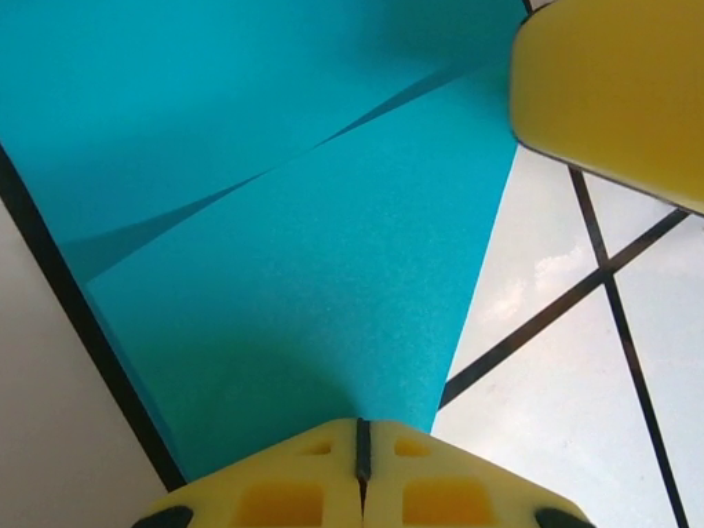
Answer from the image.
[INFO] distance from camera to the paper located at (x=291, y=190): 3.6 in
[INFO] measured distance the paper located at (x=291, y=190) to point (x=382, y=273): 0.9 in
[INFO] straight-line distance point (x=515, y=48) to point (x=157, y=185): 2.1 in
[INFO] point (x=598, y=411) depth (from camera): 5.1 in
[INFO] distance camera to point (x=157, y=185): 3.2 in
[INFO] nearest pick (point (x=382, y=273), point (x=515, y=48)): point (x=515, y=48)
[INFO] depth of point (x=248, y=50): 3.4 in
[INFO] depth at point (x=132, y=88): 3.1 in
